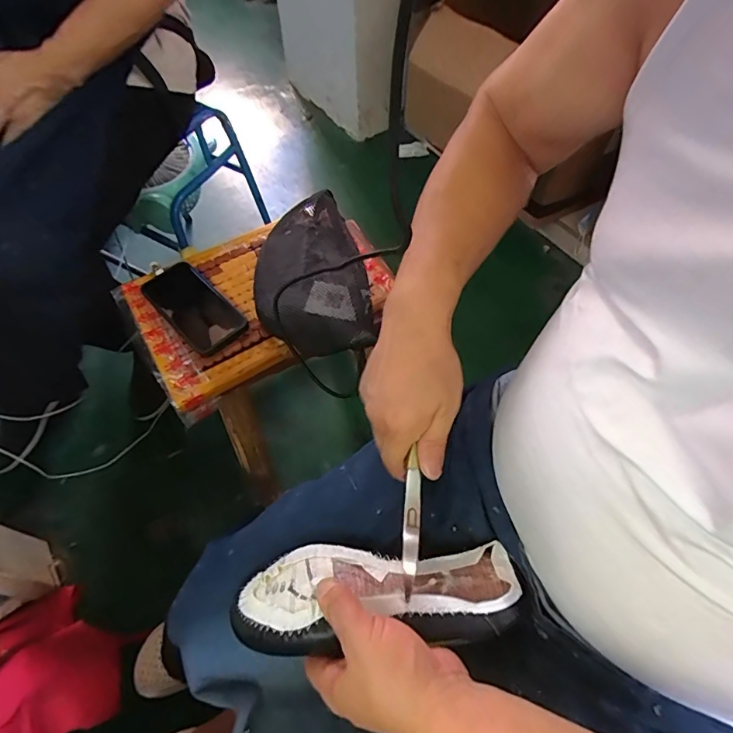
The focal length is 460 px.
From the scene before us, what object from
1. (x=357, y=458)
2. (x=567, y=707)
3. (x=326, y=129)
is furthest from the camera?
(x=326, y=129)

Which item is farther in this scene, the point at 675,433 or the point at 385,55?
the point at 385,55

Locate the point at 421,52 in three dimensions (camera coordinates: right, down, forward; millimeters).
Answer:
(132, -758, 1126)

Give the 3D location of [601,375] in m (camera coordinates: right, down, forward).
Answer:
(0.139, 0.006, 0.277)

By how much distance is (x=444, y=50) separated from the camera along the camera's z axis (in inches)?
45.77

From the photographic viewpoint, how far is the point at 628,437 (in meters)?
0.255

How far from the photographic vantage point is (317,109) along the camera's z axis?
1.513 m

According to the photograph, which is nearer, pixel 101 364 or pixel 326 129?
pixel 101 364

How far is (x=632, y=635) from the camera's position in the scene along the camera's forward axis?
11.51 inches

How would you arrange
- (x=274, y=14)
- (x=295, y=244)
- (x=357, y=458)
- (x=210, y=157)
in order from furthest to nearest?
1. (x=274, y=14)
2. (x=210, y=157)
3. (x=295, y=244)
4. (x=357, y=458)

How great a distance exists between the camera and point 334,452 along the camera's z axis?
3.279 feet

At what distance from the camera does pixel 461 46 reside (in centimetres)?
117.9

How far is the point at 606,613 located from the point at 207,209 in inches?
52.80

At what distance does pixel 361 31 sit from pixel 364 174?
39.1cm

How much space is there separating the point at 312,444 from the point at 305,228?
1.609 ft

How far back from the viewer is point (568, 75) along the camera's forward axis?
28.9 cm

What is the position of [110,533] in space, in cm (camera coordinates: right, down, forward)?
(-48.9, 31.9, 87.8)

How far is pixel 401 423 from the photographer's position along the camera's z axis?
1.151ft

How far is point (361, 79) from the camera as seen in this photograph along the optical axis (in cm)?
132.0

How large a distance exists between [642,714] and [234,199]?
1.416 metres

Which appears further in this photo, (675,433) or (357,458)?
(357,458)

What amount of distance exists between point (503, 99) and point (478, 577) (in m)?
0.375

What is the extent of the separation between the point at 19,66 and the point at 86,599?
86.9cm
